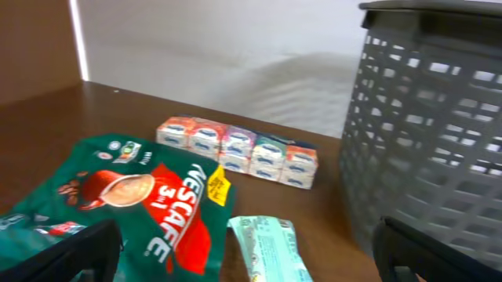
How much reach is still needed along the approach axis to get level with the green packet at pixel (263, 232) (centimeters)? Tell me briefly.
Estimated 13.7cm.
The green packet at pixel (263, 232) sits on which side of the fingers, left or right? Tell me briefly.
Looks like right.
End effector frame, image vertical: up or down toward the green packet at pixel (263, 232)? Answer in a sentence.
Move the hand down.
